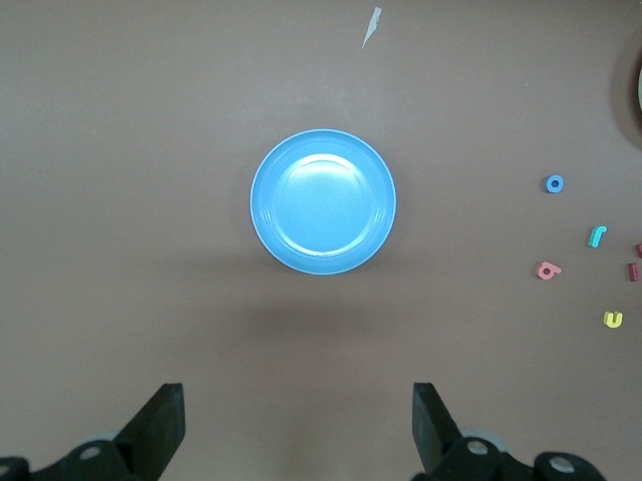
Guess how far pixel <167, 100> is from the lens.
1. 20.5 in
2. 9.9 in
1.
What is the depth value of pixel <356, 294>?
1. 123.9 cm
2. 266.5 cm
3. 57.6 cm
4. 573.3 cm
3.
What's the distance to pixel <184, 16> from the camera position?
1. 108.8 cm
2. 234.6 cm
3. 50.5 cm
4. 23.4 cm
3.
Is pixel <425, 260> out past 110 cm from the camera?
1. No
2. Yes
1.
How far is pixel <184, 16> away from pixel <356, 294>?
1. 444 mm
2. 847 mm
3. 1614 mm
1.
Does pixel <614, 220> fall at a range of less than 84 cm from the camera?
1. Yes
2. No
1.
